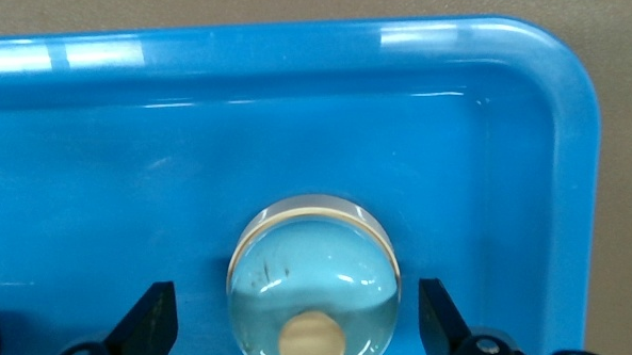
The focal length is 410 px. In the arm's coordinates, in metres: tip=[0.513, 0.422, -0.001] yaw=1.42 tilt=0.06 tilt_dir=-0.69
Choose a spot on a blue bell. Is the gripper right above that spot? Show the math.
Blue bell: pixel (311, 297)
Going straight down, the gripper lands at: (297, 287)
Offset right in the image ≈ 0.007 m
Offset up in the image ≈ 0.017 m, ignoring height (the point only appears below the landing spot because of the viewpoint)
Image right, in the arm's axes = (cos(yaw), sin(yaw)) = (cos(1.42), sin(1.42)) = (0.150, 0.989)
Image up, in the arm's axes = (-sin(yaw), cos(yaw)) = (-0.989, 0.150)
Move = offset right · image right + offset up · image up = 0.007 · (0.150, 0.989) + 0.017 · (-0.989, 0.150) = (-0.016, 0.009) m
New position = tip + move = (0.513, 0.422) + (-0.016, 0.009) = (0.497, 0.431) m
Distance to move = √((-0.016)² + 0.009²) = 0.018 m
Lined up (within 0.02 m)? 0.018 < 0.02, so yes
